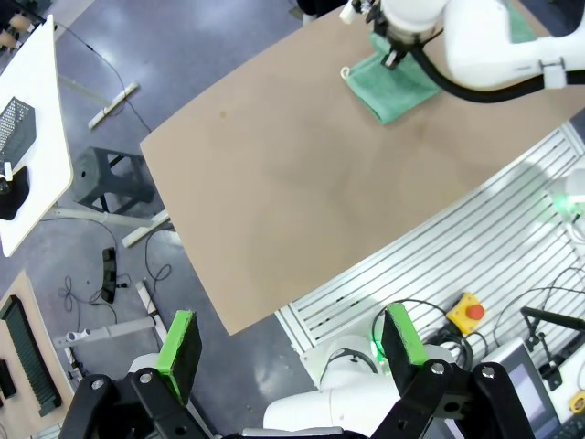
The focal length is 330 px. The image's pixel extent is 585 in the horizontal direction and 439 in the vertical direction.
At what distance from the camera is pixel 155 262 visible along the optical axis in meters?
1.86

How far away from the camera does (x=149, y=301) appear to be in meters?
1.79

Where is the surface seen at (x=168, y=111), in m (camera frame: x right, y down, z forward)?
(-0.783, -0.725, 1.929)

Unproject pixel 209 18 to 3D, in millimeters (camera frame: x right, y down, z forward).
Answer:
(-567, -1426, 1940)

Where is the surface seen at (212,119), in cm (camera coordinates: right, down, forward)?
(-20.9, -27.9, 83.0)

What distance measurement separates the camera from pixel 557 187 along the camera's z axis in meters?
0.71

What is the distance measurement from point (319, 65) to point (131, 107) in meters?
1.77

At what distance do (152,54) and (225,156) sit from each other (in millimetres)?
1823

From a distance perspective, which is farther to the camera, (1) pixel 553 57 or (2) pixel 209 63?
(2) pixel 209 63

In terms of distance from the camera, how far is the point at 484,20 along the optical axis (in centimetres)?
32.0

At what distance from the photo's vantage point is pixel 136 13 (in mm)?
2145

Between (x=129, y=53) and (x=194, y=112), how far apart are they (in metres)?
1.88

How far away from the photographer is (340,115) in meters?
0.75

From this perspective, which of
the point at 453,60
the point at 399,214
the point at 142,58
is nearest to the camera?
the point at 453,60

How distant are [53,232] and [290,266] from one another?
2283 mm

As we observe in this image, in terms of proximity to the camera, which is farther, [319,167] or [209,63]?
[209,63]

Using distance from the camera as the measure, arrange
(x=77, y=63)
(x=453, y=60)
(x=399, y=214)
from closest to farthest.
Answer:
(x=453, y=60) < (x=399, y=214) < (x=77, y=63)

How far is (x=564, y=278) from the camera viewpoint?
2.276 ft

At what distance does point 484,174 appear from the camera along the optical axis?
25.78 inches

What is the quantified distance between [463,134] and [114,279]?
2.03 metres

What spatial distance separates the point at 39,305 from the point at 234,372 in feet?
5.86

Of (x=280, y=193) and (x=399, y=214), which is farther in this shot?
(x=280, y=193)

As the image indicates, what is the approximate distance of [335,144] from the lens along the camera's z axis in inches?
29.32
